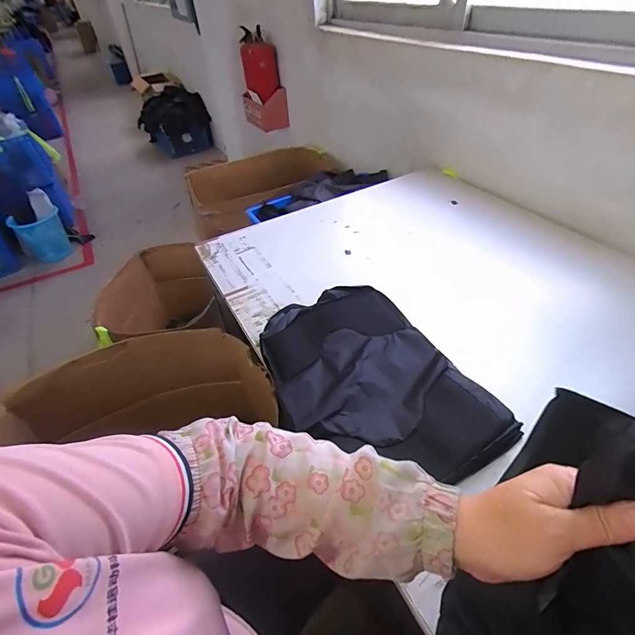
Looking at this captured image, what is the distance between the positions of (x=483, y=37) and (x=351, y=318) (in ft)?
3.23

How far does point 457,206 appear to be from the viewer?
3.555 ft

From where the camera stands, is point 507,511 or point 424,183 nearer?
point 507,511

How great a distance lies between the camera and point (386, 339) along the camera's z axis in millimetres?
694

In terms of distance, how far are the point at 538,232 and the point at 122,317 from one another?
150.5 centimetres

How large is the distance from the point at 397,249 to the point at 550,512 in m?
0.81

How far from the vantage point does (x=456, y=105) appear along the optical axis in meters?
1.27

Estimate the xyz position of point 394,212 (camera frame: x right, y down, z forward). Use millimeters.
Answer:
(221, -303, 1062)

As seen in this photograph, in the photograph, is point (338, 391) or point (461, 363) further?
point (461, 363)

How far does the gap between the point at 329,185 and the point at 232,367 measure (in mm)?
838

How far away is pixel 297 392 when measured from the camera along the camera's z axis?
0.62 metres

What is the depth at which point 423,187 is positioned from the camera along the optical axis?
3.797 ft

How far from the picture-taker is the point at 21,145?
209.4 cm

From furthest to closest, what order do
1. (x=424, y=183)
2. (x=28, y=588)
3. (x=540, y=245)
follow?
(x=424, y=183)
(x=540, y=245)
(x=28, y=588)

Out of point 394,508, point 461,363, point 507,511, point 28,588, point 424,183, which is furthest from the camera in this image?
point 424,183

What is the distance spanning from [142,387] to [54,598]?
0.93m

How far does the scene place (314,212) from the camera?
1.10m

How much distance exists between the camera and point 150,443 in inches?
11.47

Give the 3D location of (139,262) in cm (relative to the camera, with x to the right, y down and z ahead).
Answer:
(-67.5, -21.1, 139.9)

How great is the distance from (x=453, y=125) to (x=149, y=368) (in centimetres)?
128.1

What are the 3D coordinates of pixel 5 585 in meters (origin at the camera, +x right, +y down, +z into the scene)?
(-0.145, 0.125, 0.171)

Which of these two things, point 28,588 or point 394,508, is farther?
point 394,508

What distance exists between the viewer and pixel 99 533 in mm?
223
